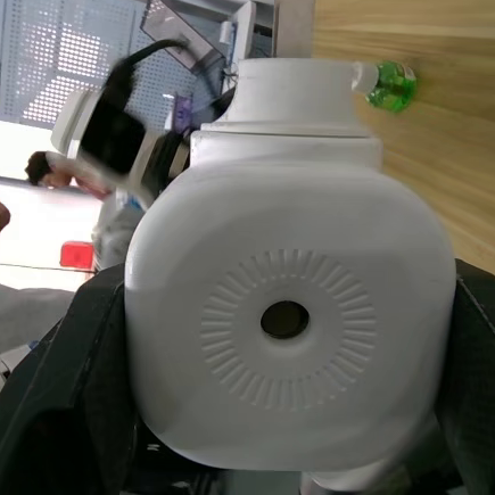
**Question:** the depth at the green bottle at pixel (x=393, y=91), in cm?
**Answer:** 40.9

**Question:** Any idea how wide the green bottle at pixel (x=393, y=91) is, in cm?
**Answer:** 3.7

